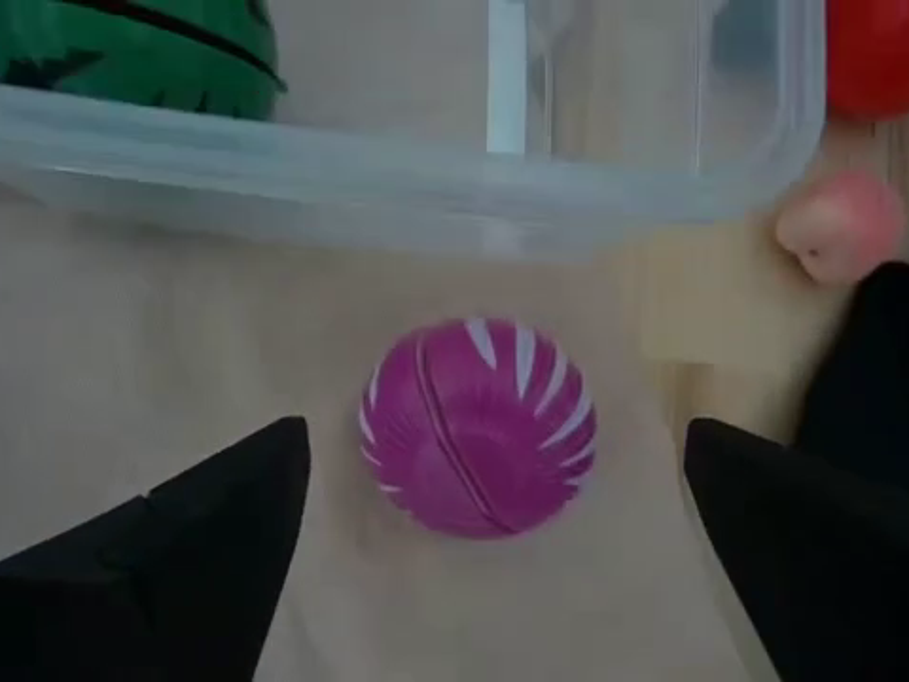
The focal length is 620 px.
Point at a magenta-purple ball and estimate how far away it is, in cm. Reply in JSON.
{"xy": [480, 427], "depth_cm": 13.4}
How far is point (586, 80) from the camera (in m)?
0.20
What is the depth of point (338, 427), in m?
0.16
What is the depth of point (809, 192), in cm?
19.0
